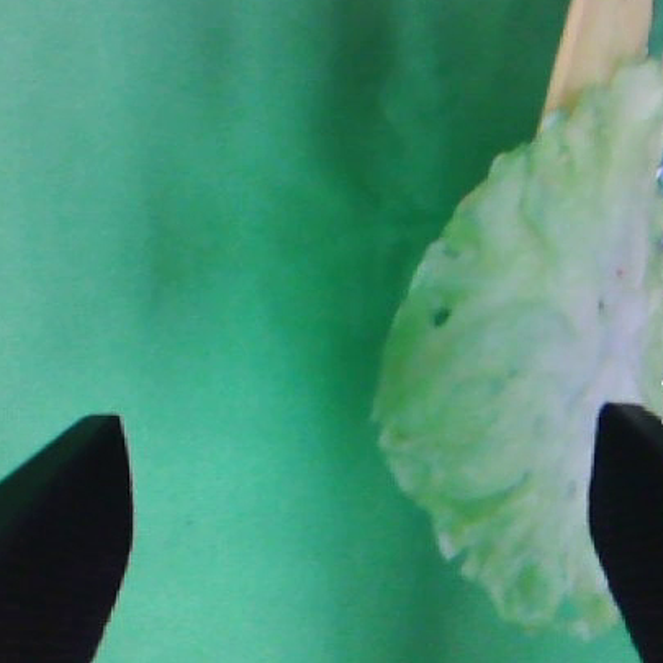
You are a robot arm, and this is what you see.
Along the gripper's pointing direction, how far is the fingertip plane from the lettuce?
roughly 3.9 centimetres
what's the side-to-side gap from the fingers to the lettuce
right: 3.5 centimetres
Compute the up-down displacement of the lettuce from the gripper's pointing axis in the end effector's frame.
up: 0.6 centimetres
